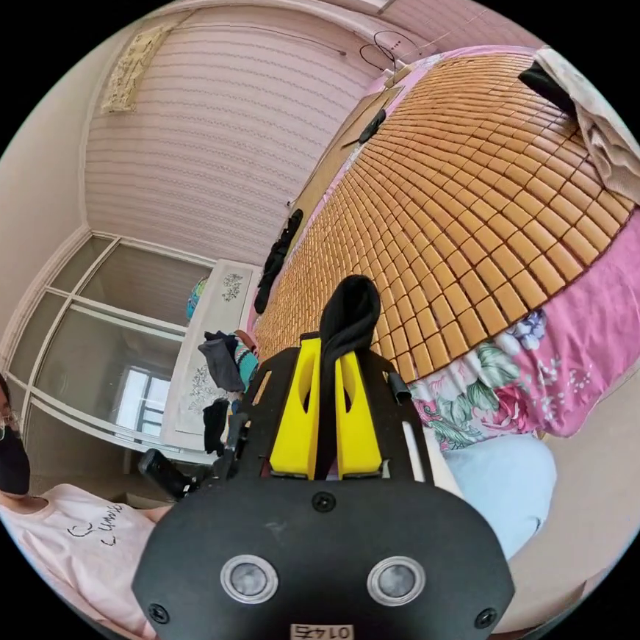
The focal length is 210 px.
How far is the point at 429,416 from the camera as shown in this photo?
6.99 inches

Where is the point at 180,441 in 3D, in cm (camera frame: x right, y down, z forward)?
(-84.3, 69.5, 92.5)

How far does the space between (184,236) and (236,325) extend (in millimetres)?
1022

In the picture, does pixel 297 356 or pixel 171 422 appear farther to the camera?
pixel 171 422

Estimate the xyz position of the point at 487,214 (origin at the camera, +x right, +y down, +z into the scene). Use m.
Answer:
(0.183, -0.122, 0.167)

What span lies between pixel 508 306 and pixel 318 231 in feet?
2.138

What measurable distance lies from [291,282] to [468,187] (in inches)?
27.31

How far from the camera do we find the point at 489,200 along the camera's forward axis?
0.167 metres

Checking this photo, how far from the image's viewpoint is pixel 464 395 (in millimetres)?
153

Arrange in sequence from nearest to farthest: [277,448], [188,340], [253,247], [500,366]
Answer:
1. [277,448]
2. [500,366]
3. [188,340]
4. [253,247]

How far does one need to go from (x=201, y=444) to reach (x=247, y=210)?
1.740 m

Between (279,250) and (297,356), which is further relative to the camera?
(279,250)

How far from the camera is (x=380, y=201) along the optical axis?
377mm

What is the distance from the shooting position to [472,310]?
16.5 centimetres

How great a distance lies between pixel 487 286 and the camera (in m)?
0.157

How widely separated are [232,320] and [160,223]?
3.892ft

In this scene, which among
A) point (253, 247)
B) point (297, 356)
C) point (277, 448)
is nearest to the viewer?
point (277, 448)

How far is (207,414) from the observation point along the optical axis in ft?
2.860

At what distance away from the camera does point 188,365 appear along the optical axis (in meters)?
1.198

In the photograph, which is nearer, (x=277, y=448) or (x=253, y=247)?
(x=277, y=448)

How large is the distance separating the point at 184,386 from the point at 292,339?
998 millimetres

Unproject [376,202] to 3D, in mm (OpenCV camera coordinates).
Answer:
(117, -251, 391)

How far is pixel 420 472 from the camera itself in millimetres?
49
